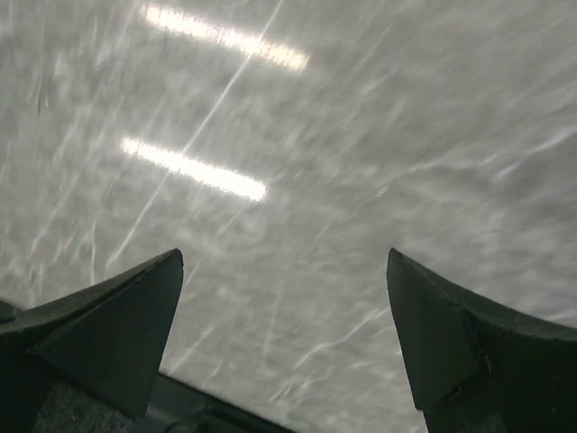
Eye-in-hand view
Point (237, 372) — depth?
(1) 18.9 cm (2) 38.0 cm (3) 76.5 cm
(2)
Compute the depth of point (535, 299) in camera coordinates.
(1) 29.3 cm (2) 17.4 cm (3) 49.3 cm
(1)
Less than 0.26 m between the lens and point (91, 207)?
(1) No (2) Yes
(1)
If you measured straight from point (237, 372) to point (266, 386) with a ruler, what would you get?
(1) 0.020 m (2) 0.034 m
(2)
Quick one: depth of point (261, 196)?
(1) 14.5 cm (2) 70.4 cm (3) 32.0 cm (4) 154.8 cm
(3)
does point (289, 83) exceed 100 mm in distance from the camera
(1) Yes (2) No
(1)
